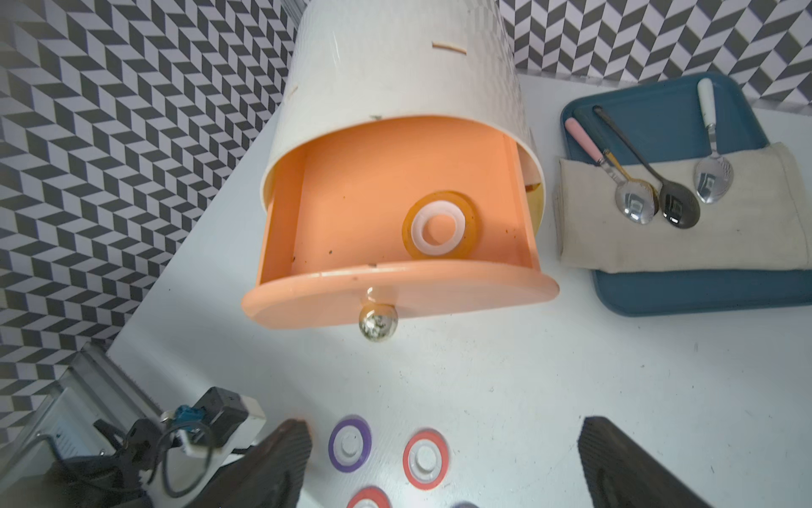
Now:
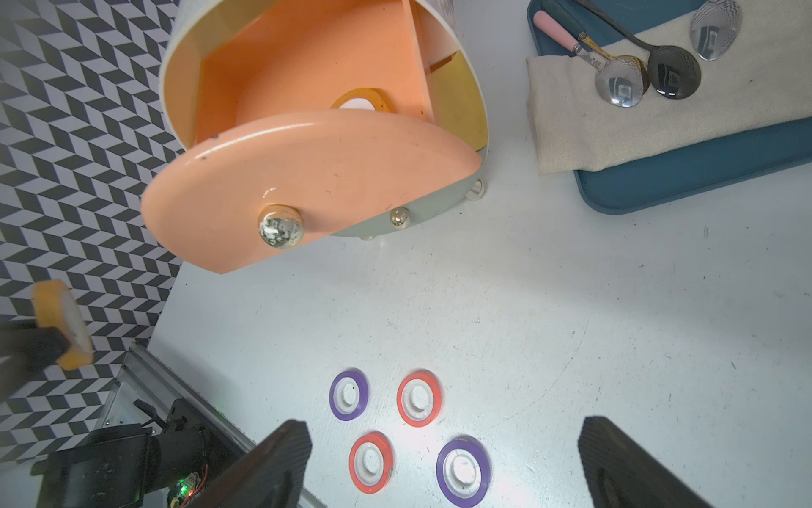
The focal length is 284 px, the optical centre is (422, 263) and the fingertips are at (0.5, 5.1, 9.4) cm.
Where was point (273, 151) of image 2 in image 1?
[416, 281]
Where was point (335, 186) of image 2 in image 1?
[441, 299]
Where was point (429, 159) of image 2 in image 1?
[528, 296]
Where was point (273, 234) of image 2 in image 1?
[372, 328]
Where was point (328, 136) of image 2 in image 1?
[467, 276]
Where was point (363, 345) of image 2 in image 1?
[370, 394]
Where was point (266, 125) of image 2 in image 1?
[422, 265]
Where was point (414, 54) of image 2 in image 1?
[518, 186]
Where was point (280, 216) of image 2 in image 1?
[383, 314]
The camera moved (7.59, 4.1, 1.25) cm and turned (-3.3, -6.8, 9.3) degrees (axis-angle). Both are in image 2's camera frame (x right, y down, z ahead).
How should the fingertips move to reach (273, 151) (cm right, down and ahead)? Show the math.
Match in image 1: (416, 281)
Lens distortion: small
With the camera's turn undone = (416, 281) rotated by (3.3, 6.8, -9.3) degrees = (451, 263)
Parallax in x = 451 − 273 = 178 px
Pixels from centre = 451 − 422 = 29 px
Depth = (focal length × move right − pixels from centre × move ahead) ÷ parallax = (284 × 7.59 − 29 × 1.25) ÷ 178 = (2155.56 − 36.25) ÷ 178 = 2119.31 ÷ 178 = 11.9 cm
Right of the camera ≈ -6.3 cm
Down from the camera ≈ -4.4 cm
Offset = (right, down, depth) − fingertips = (-6.3, -4.4, 11.9) − (0.5, 5.1, 9.4) = (-6.8, -9.5, 2.5) cm
If I closed now, would that point be between the fingertips? no
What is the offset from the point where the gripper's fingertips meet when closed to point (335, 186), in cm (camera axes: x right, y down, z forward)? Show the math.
Match in image 1: (441, 299)
Lens distortion: small
With the camera's turn undone = (441, 299) rotated by (3.3, 6.8, -9.3) degrees = (479, 277)
Parallax in x = 479 − 335 = 144 px
Pixels from centre = 479 − 422 = 57 px
Depth = (focal length × move right − pixels from centre × move ahead) ÷ parallax = (284 × 7.59 − 57 × 1.25) ÷ 144 = (2155.56 − 71.25) ÷ 144 = 2084.31 ÷ 144 = 14.5 cm
Right of the camera ≈ -4.5 cm
Down from the camera ≈ -3.7 cm
Offset = (right, down, depth) − fingertips = (-4.5, -3.7, 14.5) − (0.5, 5.1, 9.4) = (-5.0, -8.8, 5.1) cm
If I closed now, would that point be between the fingertips? no
